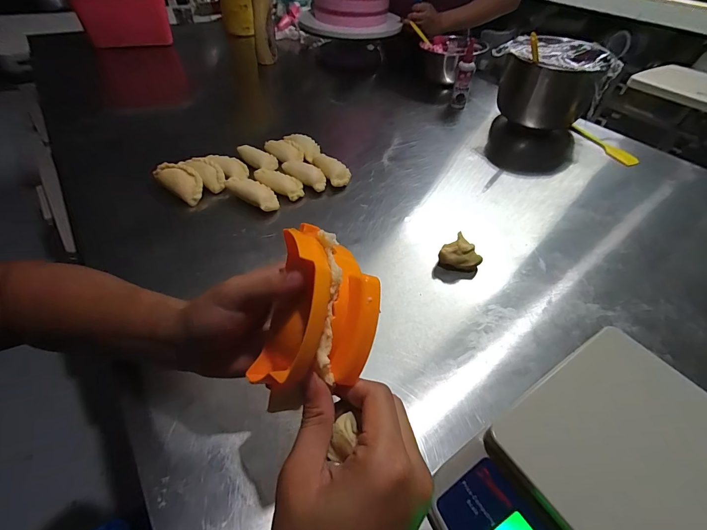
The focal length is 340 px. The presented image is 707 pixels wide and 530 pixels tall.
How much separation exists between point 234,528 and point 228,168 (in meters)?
0.480

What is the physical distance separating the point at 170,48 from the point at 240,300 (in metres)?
1.146

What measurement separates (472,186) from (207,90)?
95.2 cm

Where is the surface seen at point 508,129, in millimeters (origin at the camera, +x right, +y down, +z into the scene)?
(364, -319, 793)

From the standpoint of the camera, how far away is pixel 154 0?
3.020ft

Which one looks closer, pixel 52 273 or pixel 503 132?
pixel 52 273

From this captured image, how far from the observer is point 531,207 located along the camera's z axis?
0.541m

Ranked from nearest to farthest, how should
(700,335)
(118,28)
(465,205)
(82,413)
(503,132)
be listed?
(700,335), (465,205), (503,132), (118,28), (82,413)

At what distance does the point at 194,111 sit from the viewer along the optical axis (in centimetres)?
113.5

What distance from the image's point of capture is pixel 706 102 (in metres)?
1.537

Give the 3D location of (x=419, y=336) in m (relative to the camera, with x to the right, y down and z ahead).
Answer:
(0.081, 0.088, 0.415)

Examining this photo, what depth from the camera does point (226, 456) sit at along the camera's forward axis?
0.272 m

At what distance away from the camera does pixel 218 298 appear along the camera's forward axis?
217 mm

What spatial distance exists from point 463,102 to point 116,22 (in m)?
0.977

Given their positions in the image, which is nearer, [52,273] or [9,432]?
[52,273]

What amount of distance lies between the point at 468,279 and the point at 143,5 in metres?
1.133

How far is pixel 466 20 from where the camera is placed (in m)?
0.959

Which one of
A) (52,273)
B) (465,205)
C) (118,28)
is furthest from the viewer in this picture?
(118,28)

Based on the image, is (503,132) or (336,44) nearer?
(503,132)

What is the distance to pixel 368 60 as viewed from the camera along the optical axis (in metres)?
1.009

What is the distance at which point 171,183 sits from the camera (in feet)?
1.639

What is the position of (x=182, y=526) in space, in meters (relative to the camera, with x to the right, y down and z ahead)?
(-0.121, 0.186, 0.239)

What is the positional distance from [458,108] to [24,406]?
153.6cm
